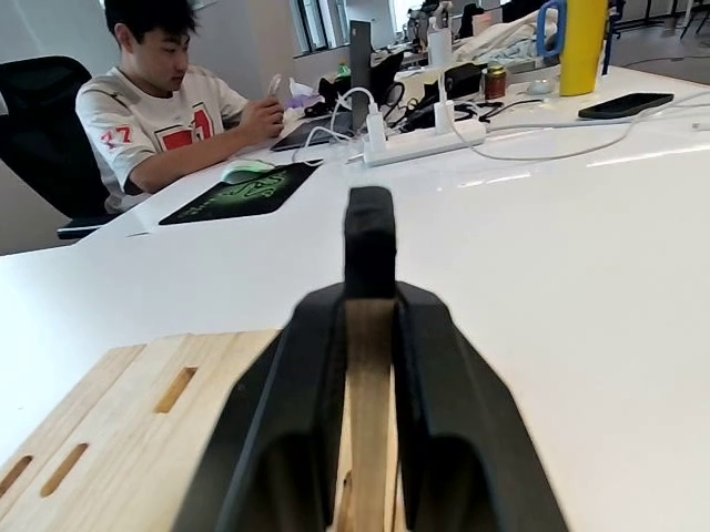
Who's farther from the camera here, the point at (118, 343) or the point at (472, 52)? the point at (472, 52)
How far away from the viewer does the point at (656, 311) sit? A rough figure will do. around 218 millimetres
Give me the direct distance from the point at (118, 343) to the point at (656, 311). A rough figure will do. around 438 millimetres
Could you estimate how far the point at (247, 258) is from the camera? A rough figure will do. around 419 millimetres
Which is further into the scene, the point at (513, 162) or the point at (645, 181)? the point at (513, 162)
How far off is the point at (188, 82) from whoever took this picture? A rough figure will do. around 1066 millimetres
